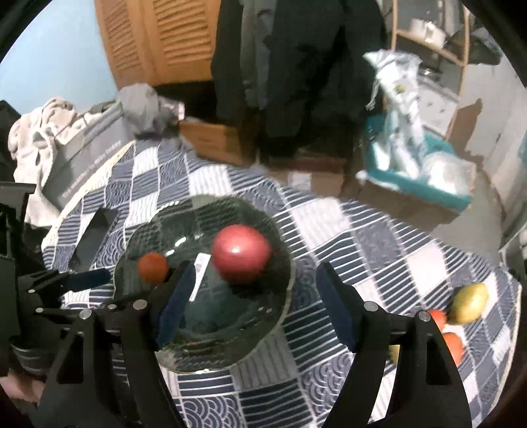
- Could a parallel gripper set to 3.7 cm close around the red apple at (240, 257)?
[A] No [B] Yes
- A
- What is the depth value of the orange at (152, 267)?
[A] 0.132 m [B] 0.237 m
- B
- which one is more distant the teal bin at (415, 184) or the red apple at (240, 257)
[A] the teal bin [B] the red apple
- A
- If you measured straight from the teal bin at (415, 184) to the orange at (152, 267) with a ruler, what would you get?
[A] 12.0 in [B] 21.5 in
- B
